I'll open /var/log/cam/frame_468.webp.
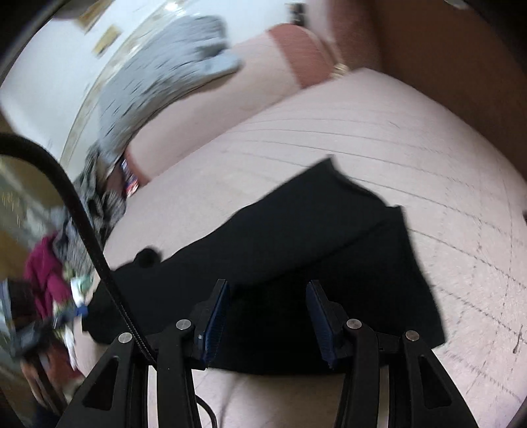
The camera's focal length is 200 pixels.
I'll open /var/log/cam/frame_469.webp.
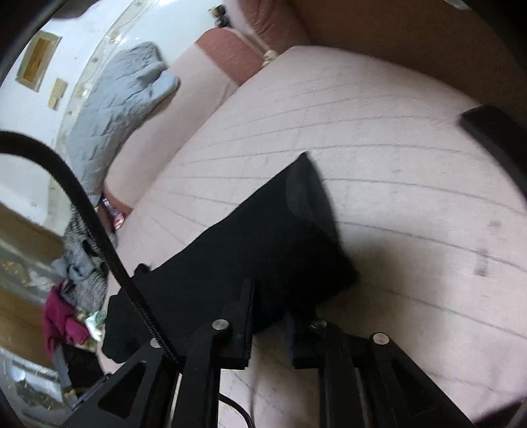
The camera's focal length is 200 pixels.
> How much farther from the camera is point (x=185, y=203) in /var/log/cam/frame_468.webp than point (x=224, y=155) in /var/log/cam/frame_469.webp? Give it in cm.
5.5 cm
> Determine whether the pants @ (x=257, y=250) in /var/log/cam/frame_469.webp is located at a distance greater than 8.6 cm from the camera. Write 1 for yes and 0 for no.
1
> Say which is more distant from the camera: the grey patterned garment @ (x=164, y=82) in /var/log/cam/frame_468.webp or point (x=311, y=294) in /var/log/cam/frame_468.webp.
the grey patterned garment @ (x=164, y=82) in /var/log/cam/frame_468.webp
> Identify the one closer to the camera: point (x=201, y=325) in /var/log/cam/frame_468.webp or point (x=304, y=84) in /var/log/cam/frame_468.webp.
point (x=201, y=325) in /var/log/cam/frame_468.webp
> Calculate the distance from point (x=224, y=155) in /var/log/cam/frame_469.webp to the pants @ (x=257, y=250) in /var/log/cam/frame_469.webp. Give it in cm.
19.0 cm
